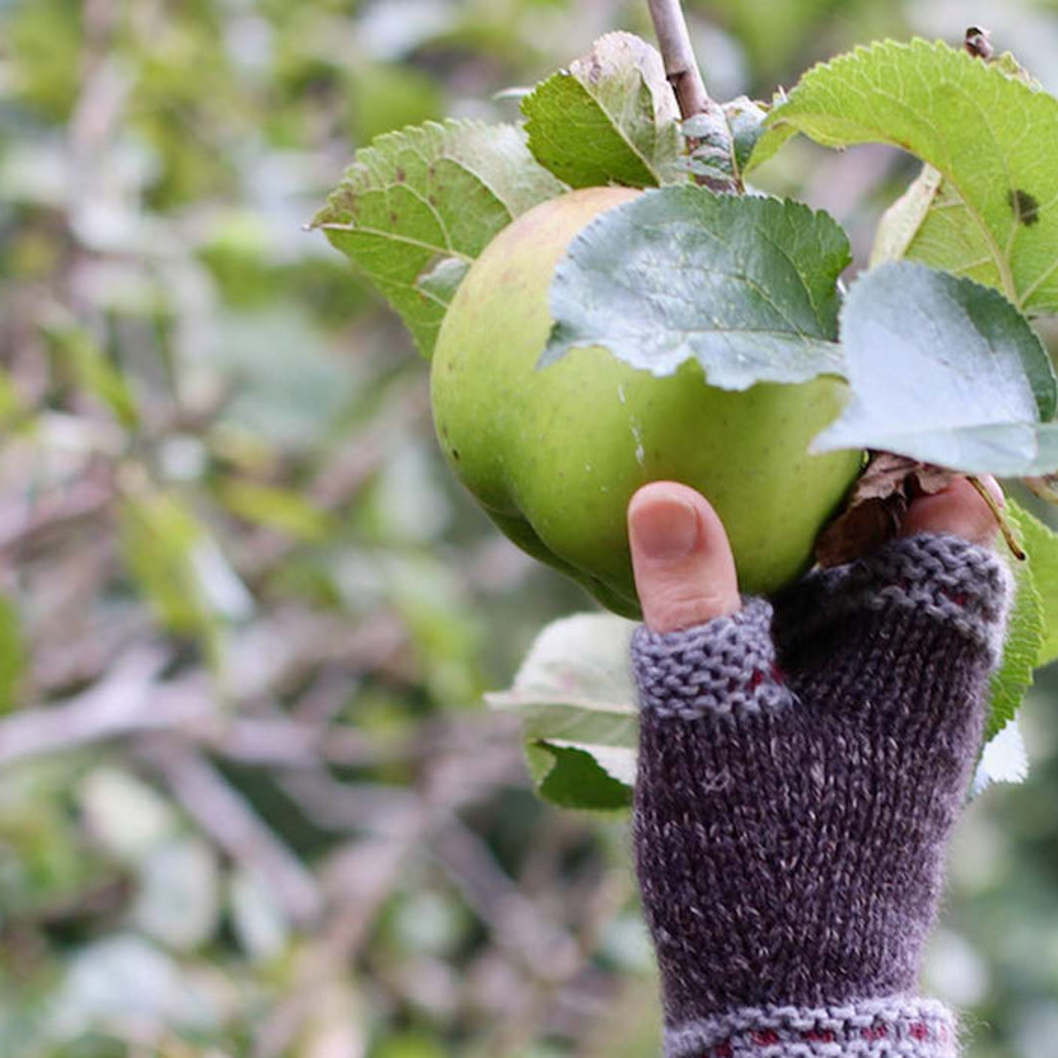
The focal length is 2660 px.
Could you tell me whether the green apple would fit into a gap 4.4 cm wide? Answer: No
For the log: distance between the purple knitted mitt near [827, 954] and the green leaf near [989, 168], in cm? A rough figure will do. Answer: Somewhere around 17 cm.
